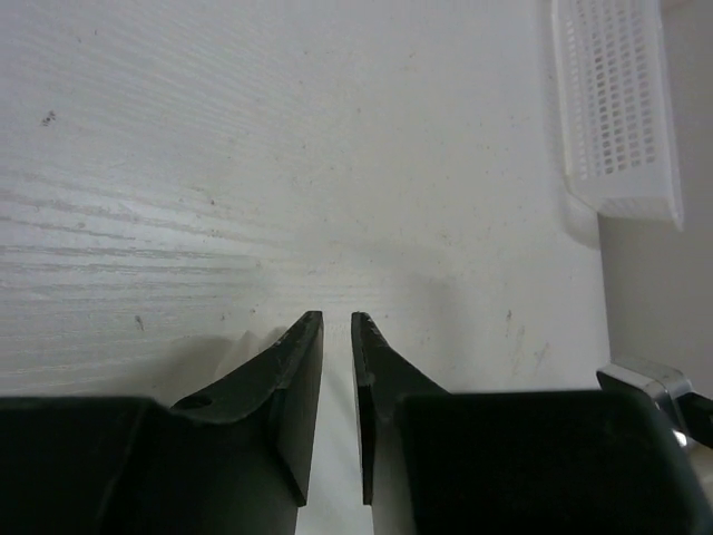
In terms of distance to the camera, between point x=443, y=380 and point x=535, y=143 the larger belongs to point x=535, y=143.
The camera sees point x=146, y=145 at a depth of 14.3 cm.
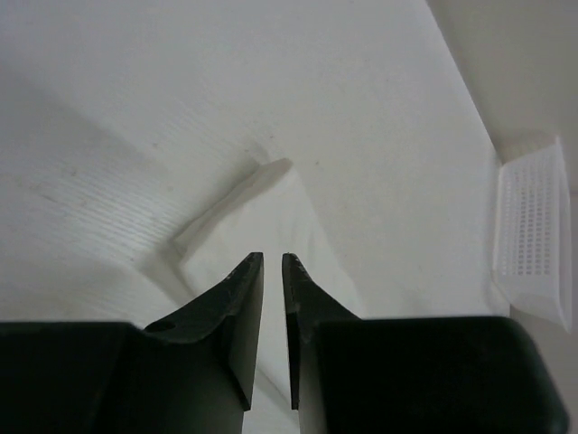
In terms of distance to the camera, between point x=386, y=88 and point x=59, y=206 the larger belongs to point x=386, y=88.
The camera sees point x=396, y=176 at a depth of 40.6 cm.
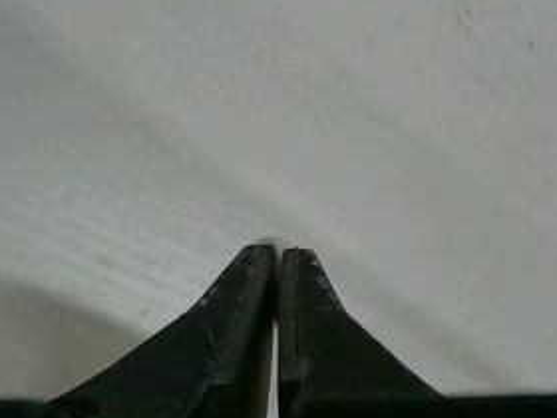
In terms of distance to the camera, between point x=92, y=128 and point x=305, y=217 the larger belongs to point x=305, y=217.
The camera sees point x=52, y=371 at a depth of 22.6 cm.
